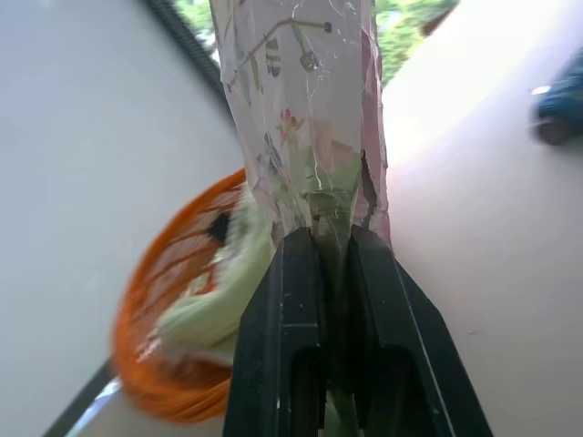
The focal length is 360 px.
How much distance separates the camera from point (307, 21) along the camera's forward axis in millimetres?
87

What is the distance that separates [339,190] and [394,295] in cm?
2.6

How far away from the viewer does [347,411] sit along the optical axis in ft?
0.241

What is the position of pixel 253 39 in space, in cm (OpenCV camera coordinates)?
(-1.1, -5.4, 10.7)

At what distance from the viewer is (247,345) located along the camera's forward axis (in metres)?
0.062

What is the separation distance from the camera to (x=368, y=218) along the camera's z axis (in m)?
0.089

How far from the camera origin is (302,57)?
88 millimetres

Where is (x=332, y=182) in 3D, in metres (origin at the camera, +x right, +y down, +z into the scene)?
(0.009, -0.008, 0.081)

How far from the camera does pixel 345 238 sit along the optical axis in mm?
78

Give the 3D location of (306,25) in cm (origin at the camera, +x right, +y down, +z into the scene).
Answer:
(0.4, -4.8, 8.7)

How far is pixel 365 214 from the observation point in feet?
0.292

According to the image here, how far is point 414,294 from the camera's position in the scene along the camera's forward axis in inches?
2.61

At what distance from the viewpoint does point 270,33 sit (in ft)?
0.324
